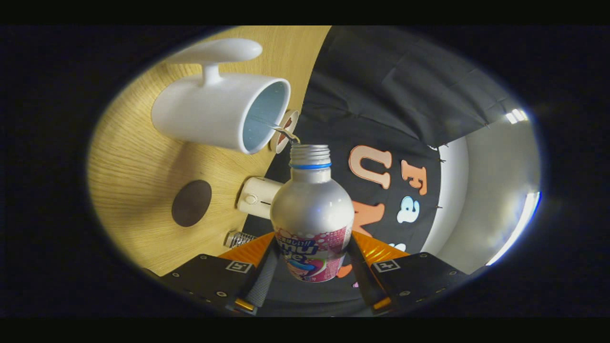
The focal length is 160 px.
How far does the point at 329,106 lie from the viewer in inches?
35.16

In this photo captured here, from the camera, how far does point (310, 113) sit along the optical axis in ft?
2.91

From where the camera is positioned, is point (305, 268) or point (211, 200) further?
point (211, 200)

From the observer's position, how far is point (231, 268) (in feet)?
0.22

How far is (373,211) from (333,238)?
85.9cm

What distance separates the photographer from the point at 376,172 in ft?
3.02

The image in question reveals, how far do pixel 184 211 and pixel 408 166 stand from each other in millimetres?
1191

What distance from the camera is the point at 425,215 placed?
898 millimetres

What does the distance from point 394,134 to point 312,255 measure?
1.16 m

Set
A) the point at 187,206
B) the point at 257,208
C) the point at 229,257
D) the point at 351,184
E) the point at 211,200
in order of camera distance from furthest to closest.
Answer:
the point at 351,184, the point at 257,208, the point at 211,200, the point at 187,206, the point at 229,257

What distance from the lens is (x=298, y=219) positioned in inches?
3.80

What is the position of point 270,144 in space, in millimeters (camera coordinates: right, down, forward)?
(-136, -133, 521)

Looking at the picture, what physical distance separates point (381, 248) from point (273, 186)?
1.364ft

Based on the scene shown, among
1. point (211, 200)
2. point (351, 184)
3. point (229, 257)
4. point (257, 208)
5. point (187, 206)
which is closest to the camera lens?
point (229, 257)

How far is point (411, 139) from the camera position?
1.00 m

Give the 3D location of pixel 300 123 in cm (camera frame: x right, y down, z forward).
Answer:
(-5.5, -38.1, 89.6)

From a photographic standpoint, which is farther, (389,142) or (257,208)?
(389,142)

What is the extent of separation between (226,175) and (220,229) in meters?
0.20

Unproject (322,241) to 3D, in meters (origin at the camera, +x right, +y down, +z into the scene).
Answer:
(0.009, 0.051, 0.099)

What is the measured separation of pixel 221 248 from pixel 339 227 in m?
0.48

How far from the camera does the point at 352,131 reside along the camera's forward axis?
0.93 metres

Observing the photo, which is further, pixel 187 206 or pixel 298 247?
pixel 187 206

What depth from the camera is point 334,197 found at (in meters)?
0.10
